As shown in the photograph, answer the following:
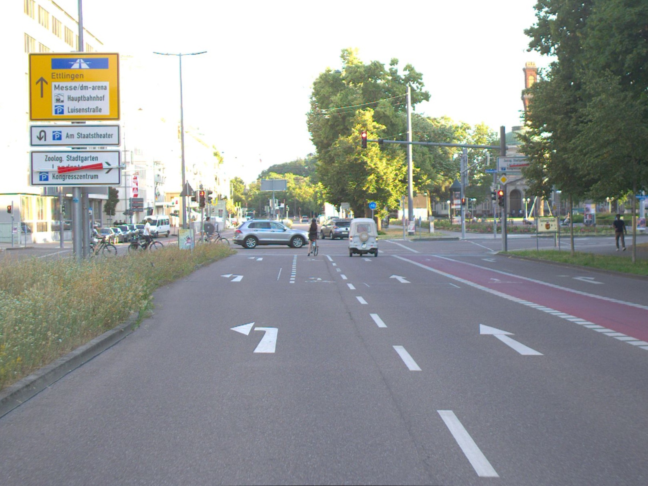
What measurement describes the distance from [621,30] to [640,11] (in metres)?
3.99

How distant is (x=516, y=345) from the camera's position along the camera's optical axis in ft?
56.1

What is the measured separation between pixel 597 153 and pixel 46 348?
44.2 meters

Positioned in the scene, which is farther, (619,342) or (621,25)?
(621,25)

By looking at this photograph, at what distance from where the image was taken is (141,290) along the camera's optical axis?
65.2ft

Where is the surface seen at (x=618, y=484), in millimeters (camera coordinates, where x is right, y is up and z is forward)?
(1699, -1388, 8023)

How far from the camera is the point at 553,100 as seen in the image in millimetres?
56422

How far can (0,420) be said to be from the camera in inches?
403

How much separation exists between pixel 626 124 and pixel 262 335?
29.9m

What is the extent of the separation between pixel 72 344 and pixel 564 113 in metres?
44.0

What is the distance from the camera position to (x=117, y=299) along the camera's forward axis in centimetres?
1784

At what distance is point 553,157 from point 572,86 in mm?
2996

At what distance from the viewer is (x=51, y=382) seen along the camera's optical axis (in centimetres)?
1224

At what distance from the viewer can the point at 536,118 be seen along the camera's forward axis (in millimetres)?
56544

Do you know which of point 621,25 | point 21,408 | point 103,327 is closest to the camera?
point 21,408

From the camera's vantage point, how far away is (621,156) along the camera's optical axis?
45084mm

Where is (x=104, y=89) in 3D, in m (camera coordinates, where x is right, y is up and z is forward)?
(-4.81, 3.34, 30.42)

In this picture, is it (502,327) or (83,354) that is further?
(502,327)

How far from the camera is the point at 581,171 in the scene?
180 ft

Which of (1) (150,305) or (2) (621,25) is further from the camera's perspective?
(2) (621,25)

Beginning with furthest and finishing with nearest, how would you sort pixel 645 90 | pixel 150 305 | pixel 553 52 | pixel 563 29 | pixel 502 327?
pixel 553 52 → pixel 563 29 → pixel 645 90 → pixel 150 305 → pixel 502 327

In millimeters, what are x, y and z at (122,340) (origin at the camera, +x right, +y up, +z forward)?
(-2443, -1174, 16799)

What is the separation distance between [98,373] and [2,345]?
1481mm
